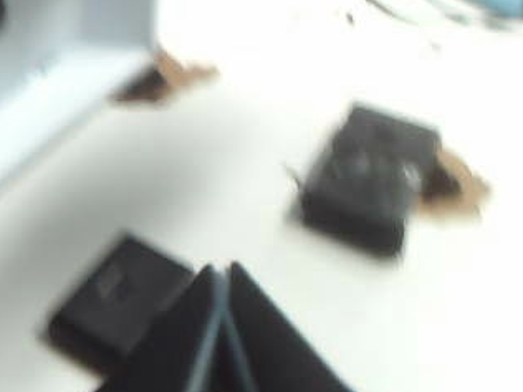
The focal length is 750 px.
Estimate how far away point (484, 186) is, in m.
0.533
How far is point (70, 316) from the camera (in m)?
0.393
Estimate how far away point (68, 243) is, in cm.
45.6
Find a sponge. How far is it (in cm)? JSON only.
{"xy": [373, 176], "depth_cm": 49.0}
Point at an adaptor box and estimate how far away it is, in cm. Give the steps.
Position in the image: (119, 303)
Edges: (73, 356), (159, 252)
Size in the image = sqrt((159 - 73)**2 + (356 - 252)**2) = 135 px
True size ~ 7.1 cm
Depth = focal length * true size / size in the image = 750 * 7.1 / 135 = 39.4 cm
